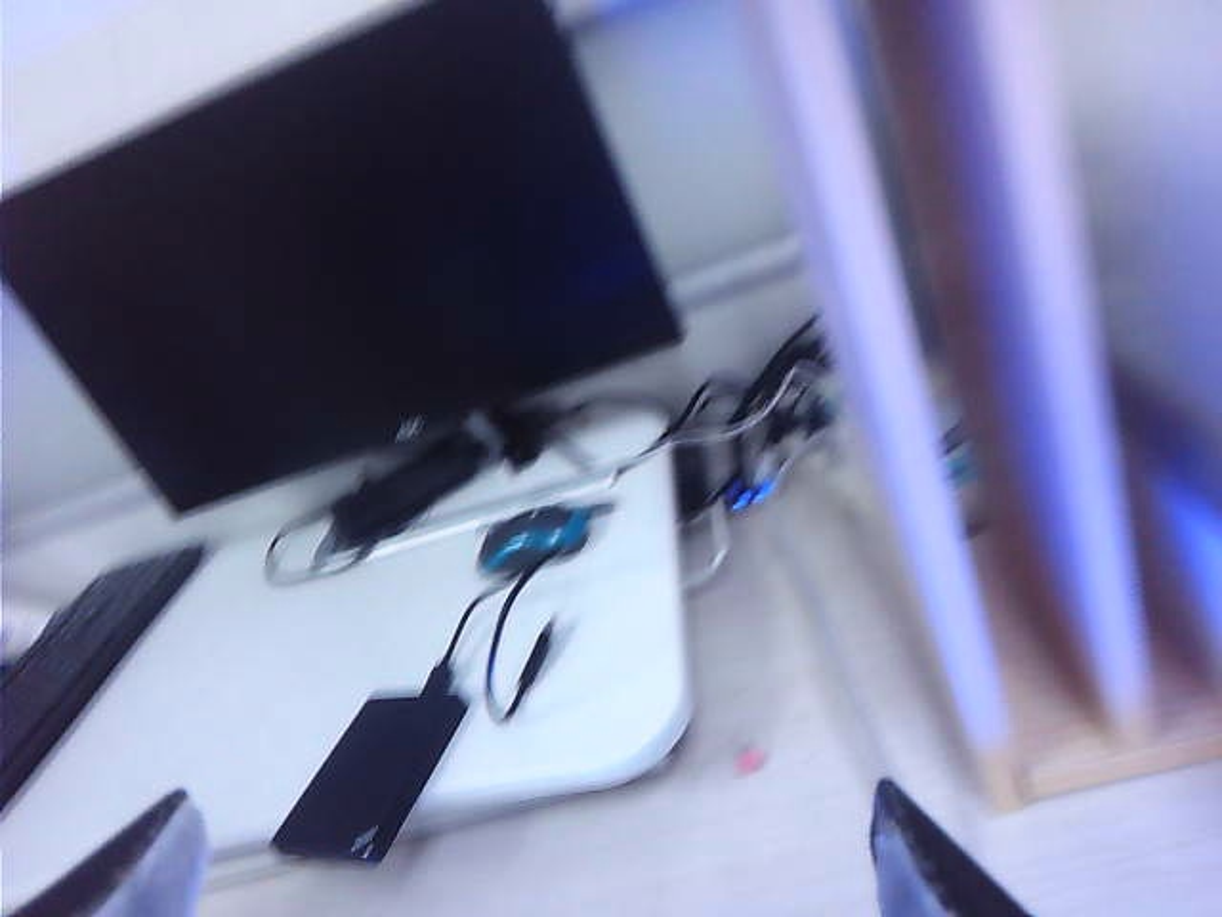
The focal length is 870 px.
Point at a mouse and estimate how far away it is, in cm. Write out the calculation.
Pixel: (537, 533)
Opposite edges: (479, 559), (609, 510)
Span in pixels = √((609 − 479)² + (559 − 510)²) = 139 px
Physical span ≈ 11.5 cm
Depth = focal length × physical span / span in pixels = 870 × 11.5 / 139 = 72.0 cm
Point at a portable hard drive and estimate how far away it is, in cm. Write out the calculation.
Pixel: (350, 812)
Opposite edges: (321, 857), (431, 691)
Span in pixels = √((431 − 321)² + (857 − 691)²) = 199 px
Physical span ≈ 11.8 cm
Depth = focal length × physical span / span in pixels = 870 × 11.8 / 199 = 51.6 cm
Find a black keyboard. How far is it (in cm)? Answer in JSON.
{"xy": [48, 686], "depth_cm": 77.6}
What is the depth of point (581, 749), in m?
0.50
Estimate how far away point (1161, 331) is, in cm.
39.2
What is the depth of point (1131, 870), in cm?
38.7
